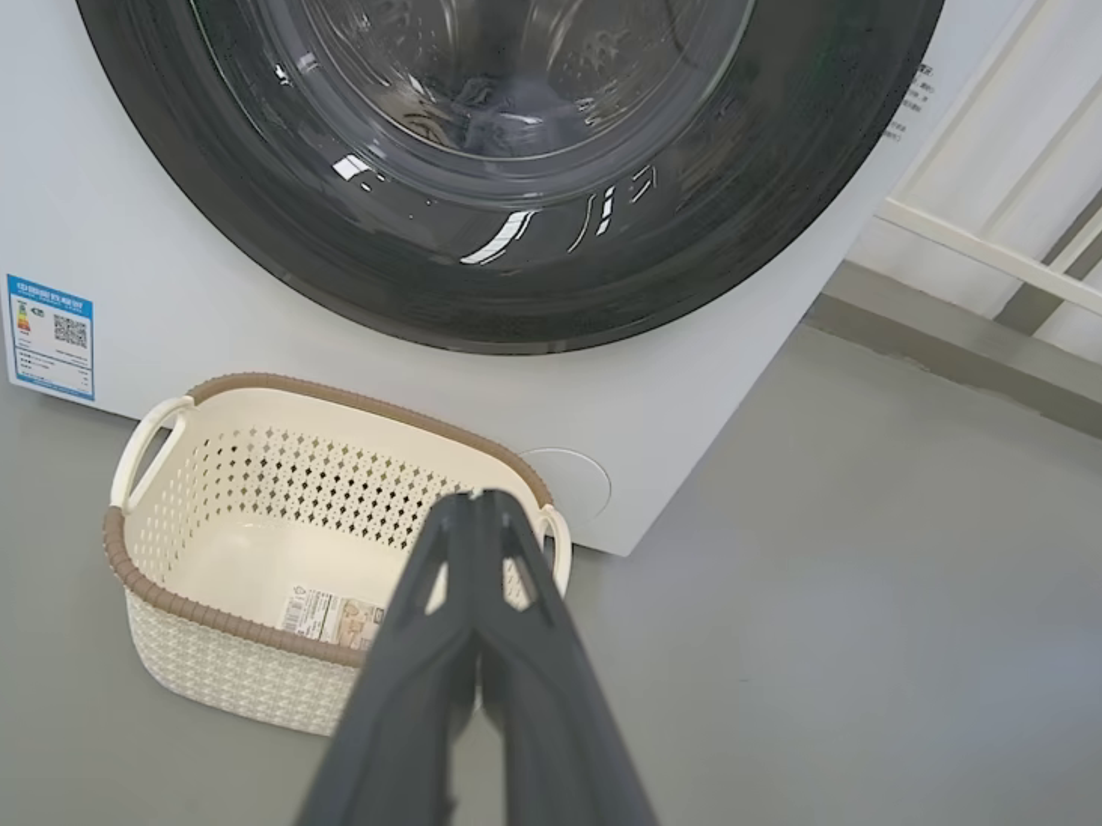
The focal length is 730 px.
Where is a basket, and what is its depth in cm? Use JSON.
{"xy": [261, 527], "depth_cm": 59.1}
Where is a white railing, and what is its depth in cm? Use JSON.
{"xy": [976, 233], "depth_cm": 134.7}
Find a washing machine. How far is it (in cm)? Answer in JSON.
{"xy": [461, 121], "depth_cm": 47.9}
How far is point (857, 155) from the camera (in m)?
0.40
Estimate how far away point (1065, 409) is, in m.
1.39
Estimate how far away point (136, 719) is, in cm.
45.2
